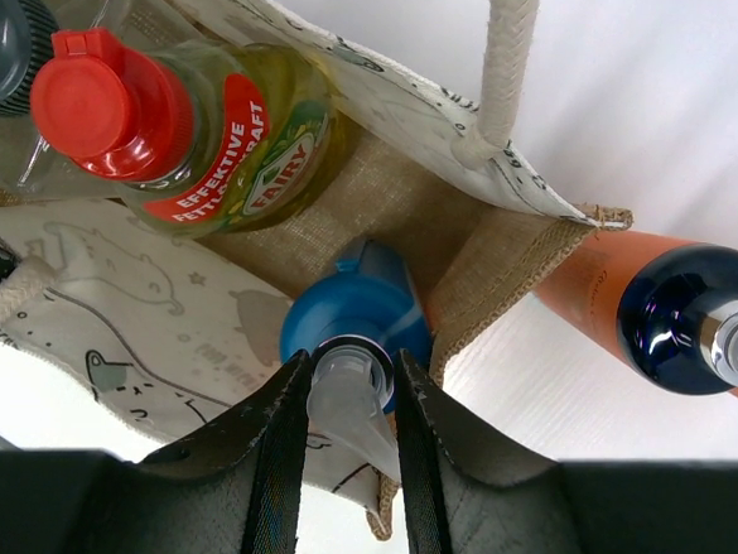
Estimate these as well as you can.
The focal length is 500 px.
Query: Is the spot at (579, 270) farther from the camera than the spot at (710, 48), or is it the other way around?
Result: I'd go with the spot at (710, 48).
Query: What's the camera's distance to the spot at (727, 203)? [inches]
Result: The camera is 11.7 inches from the spot at (727, 203).
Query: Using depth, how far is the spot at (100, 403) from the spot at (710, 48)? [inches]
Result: About 13.9 inches, straight-line.
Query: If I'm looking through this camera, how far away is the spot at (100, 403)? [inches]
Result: 6.4 inches, roughly.
